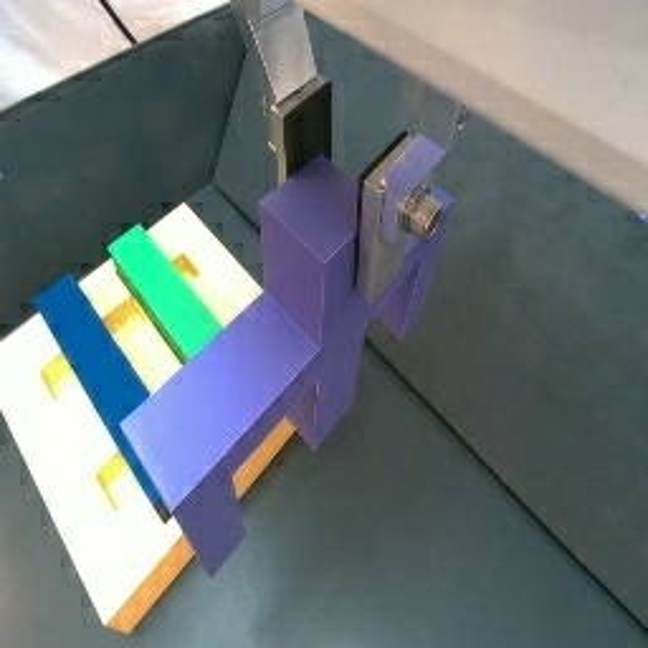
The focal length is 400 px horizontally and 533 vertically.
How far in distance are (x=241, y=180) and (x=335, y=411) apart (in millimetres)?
382

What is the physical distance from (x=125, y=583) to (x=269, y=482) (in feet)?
0.440

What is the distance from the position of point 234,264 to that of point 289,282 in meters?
0.285

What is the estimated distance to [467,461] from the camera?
1.288ft

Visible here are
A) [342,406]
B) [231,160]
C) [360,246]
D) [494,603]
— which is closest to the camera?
[360,246]

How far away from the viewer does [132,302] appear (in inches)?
15.94

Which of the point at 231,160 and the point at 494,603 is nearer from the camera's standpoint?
the point at 494,603

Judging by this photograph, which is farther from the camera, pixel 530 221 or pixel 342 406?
pixel 530 221

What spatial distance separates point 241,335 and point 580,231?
31.9 centimetres

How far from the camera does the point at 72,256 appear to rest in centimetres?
45.8

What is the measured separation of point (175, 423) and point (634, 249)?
0.363 meters

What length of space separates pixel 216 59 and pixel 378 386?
36.2 centimetres

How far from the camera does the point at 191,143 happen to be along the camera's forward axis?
0.510 meters

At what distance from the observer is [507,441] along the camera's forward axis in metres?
0.373

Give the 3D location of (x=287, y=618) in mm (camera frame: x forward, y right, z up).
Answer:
(326, -25, -184)

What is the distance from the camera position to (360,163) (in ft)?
1.431

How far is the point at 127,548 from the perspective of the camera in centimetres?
29.5

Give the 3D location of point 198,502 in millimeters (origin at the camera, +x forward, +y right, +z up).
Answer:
(136, -41, -46)

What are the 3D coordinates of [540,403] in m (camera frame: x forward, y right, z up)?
(0.357, 0.204, -0.055)

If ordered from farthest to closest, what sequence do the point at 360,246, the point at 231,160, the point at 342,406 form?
the point at 231,160
the point at 342,406
the point at 360,246

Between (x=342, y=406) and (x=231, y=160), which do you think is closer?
(x=342, y=406)

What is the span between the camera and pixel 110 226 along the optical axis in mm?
479

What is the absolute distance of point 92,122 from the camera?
42.7 centimetres
